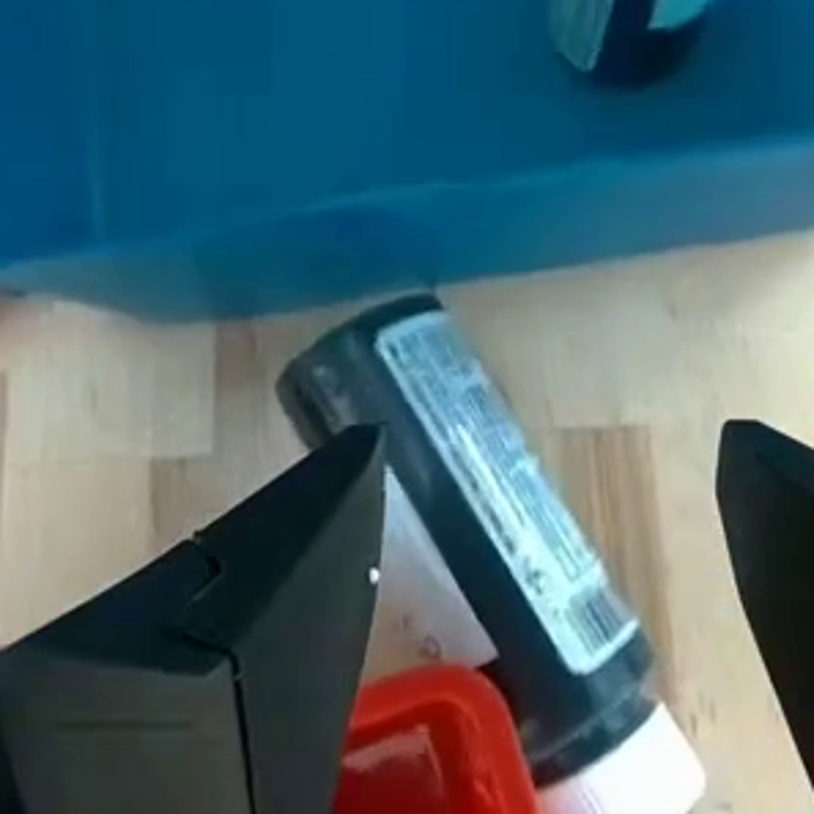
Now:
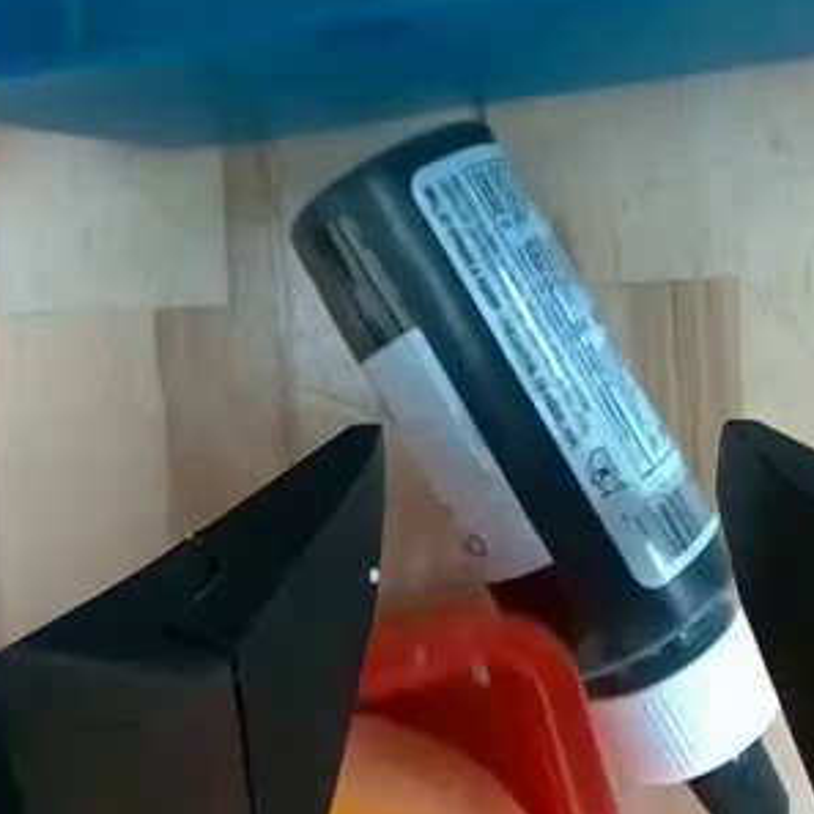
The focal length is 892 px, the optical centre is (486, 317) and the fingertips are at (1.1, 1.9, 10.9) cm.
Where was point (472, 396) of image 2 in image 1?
[426, 509]
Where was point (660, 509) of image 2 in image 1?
[587, 608]
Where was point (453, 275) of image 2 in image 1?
[410, 412]
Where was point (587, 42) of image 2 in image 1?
[519, 232]
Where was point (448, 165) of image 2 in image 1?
[407, 327]
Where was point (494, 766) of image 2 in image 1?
out of view
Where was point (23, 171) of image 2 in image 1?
[44, 344]
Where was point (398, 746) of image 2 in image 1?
out of view
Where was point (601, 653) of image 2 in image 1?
[539, 737]
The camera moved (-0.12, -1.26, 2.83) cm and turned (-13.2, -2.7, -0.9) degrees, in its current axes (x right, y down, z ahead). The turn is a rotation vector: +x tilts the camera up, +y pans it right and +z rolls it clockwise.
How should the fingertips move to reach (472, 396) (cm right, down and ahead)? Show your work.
Match in image 1: (426, 509)
Lens distortion: small
With the camera's turn undone = (426, 509) rotated by (13.2, 2.7, 0.9) degrees = (468, 300)
Parallax in y = 300 - 396 = -96 px
Pixels from centre = 300 - 317 = -17 px
Depth = (focal length * move down - pixels from centre * move ahead) / parallax = (892 * (-1.26) - (-17) * 2.83) / (-96) = (-1123.92 - (-48.11)) / (-96) = -1075.81 / (-96) = 11.2 cm
Right of the camera = (x - centre x) * depth / focal length = (472 - 486) * 11.2 / 892 = -0.2 cm
Down from the camera = (y - centre y) * depth / focal length = (396 - 317) * 11.2 / 892 = 1.0 cm
Offset = (right, down, depth) - fingertips = (-0.2, 1.0, 11.2) - (1.1, 1.9, 10.9) = (-1.3, -0.9, 0.3) cm
Is that point where the fingertips would close? yes
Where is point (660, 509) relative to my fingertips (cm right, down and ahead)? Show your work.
Match in image 1: (587, 608)
Lens distortion: small
With the camera's turn undone = (587, 608) rotated by (13.2, 2.7, 0.9) degrees = (621, 396)
Parallax in y = 396 - 509 = -113 px
Pixels from centre = 396 - 317 = 79 px
Depth = (focal length * move down - pixels from centre * move ahead) / parallax = (892 * (-1.26) - 79 * 2.83) / (-113) = (-1123.92 - 223.57) / (-113) = -1347.49 / (-113) = 11.9 cm
Right of the camera = (x - centre x) * depth / focal length = (660 - 486) * 11.9 / 892 = 2.3 cm
Down from the camera = (y - centre y) * depth / focal length = (509 - 317) * 11.9 / 892 = 2.6 cm
Offset = (right, down, depth) - fingertips = (2.3, 2.6, 11.9) - (1.1, 1.9, 10.9) = (1.2, 0.7, 1.0) cm
Is that point where the fingertips would close? maybe
